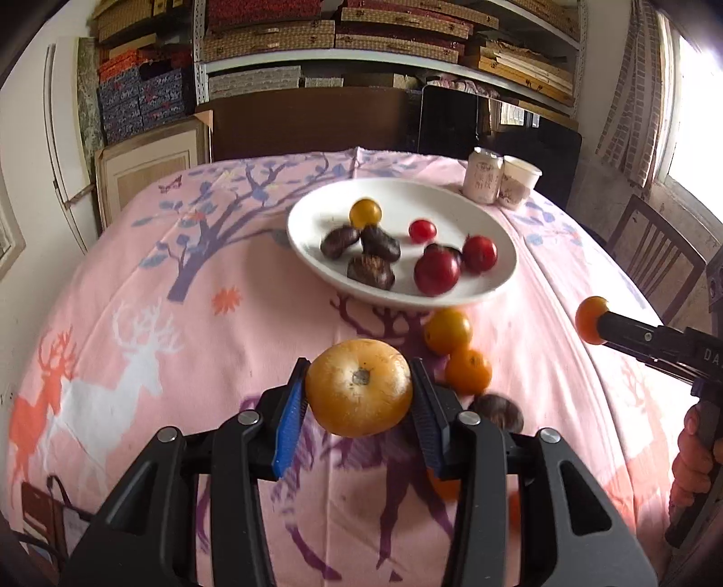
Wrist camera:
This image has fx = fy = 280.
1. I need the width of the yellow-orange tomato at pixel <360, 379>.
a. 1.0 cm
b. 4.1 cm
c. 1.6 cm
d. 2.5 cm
b
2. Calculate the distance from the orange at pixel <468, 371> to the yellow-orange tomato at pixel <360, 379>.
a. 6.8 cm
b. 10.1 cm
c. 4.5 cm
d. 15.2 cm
b
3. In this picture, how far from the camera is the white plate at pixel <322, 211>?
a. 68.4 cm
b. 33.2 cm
b
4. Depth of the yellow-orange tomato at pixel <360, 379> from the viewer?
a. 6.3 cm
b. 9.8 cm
b
